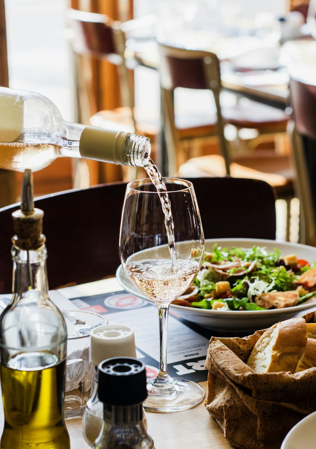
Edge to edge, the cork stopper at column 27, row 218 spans 0.8 inches.
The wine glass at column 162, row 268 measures 2.7 inches across.
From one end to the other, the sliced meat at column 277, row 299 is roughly 1.9 inches.
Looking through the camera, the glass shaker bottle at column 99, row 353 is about 27.6 inches away.
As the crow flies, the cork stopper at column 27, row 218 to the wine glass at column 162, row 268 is 8.2 inches.
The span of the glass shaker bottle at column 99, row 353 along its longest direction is 3.8 inches.
